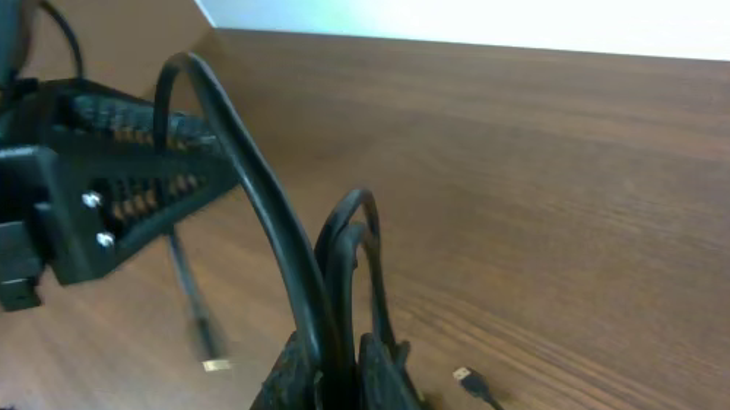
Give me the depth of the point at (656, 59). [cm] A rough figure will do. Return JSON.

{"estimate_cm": 57}

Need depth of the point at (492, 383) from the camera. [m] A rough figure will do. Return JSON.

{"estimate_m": 0.42}

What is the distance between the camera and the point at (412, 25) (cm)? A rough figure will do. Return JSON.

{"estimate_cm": 75}

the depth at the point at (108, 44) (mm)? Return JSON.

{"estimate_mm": 889}

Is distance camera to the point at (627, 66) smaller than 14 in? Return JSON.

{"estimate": false}

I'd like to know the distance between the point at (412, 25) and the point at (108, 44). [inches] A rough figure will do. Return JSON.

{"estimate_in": 23}

